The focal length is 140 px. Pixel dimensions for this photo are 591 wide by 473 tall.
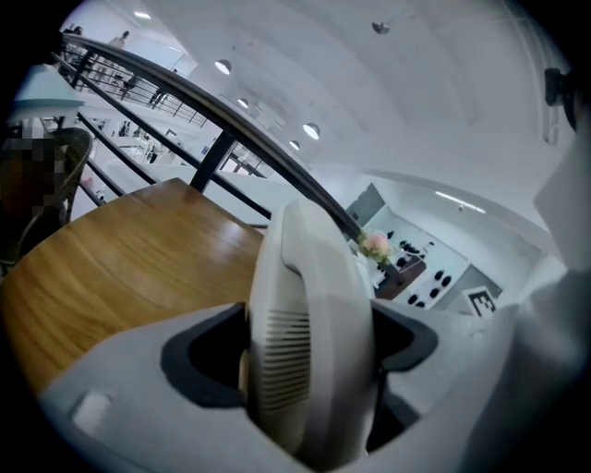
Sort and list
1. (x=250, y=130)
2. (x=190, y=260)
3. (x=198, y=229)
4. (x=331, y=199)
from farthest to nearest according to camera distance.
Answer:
(x=331, y=199) > (x=250, y=130) > (x=198, y=229) > (x=190, y=260)

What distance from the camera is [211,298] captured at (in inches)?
9.76

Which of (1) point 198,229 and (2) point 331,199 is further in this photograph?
(2) point 331,199

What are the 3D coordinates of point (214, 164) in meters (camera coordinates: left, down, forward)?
(0.364, -0.305, 0.513)

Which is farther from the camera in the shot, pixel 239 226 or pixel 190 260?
pixel 239 226

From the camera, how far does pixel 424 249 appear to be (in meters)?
3.080

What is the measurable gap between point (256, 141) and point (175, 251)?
20.48 inches

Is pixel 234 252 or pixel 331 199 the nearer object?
pixel 234 252

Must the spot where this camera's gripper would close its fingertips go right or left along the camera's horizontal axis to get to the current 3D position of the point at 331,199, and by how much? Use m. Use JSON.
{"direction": "right", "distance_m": 0.163}

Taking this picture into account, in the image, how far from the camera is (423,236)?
325.7cm

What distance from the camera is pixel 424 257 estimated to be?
3.000 m

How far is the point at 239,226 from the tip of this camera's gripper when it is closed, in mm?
535

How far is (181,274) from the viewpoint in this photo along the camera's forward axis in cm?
23.3

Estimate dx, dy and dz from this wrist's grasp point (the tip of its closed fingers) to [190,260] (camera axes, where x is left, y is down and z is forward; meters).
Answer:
(0.259, 0.006, 0.164)

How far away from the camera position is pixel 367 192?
404.5 centimetres

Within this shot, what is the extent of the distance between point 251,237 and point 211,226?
0.176 meters

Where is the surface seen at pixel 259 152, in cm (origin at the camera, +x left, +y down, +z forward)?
(17.2, -36.5, 55.3)

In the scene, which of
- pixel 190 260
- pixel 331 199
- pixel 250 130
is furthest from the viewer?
pixel 331 199

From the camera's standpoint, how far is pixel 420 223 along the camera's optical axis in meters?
3.349

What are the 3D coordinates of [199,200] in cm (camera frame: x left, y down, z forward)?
(38.9, -13.6, 47.4)

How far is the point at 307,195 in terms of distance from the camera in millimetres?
697

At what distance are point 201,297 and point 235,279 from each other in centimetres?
11.0

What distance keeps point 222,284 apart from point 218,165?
20.01 inches

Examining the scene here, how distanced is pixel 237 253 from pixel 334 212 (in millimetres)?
552

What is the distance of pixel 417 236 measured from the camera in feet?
11.167

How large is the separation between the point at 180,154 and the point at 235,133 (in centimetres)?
28.4
